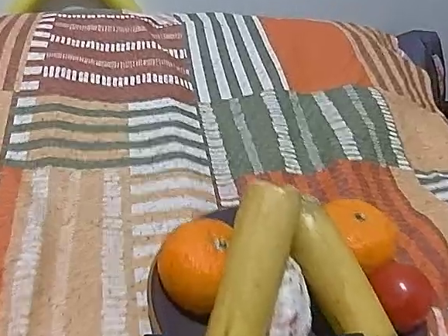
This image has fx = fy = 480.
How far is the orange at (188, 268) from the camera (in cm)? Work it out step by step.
Real size ~ 5.6 cm
Edge pixels: (178, 305), (203, 219)
Size in the image = sqrt((203 - 178)**2 + (305 - 219)**2) = 90 px
Depth = focal length * real size / size in the image = 480 * 5.6 / 90 = 29.9 cm
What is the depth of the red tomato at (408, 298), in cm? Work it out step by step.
Real size ~ 4.7 cm
Edge pixels: (388, 262), (422, 323)
Size in the image = sqrt((422 - 388)**2 + (323 - 262)**2) = 70 px
Depth = focal length * real size / size in the image = 480 * 4.7 / 70 = 32.2 cm
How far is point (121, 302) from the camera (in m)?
0.302
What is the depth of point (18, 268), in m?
0.299
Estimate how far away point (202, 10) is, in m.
1.289
